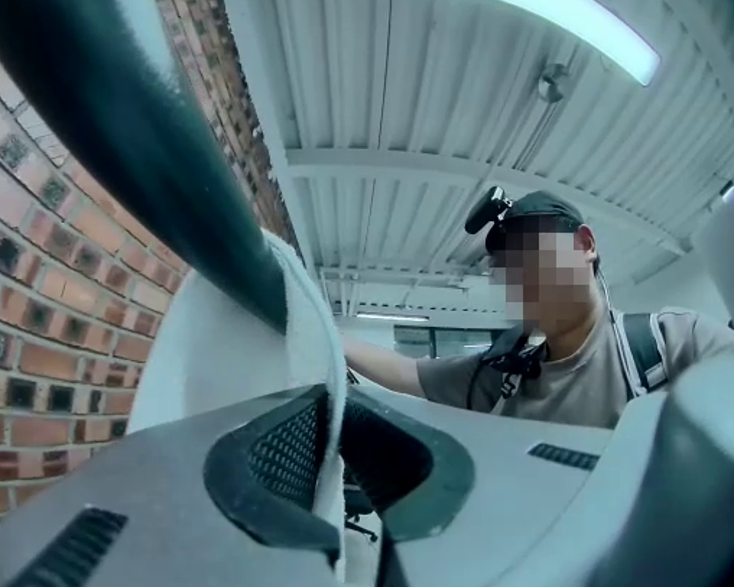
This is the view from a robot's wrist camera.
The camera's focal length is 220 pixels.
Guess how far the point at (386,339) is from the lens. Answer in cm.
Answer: It's about 440 cm away.
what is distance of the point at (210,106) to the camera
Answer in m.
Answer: It's roughly 0.41 m from the lens.
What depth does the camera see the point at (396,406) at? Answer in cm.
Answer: It's 9 cm away.
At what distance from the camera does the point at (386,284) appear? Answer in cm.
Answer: 301 cm from the camera.
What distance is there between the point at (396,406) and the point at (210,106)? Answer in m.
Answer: Somewhere around 0.82 m.
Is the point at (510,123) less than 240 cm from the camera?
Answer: yes
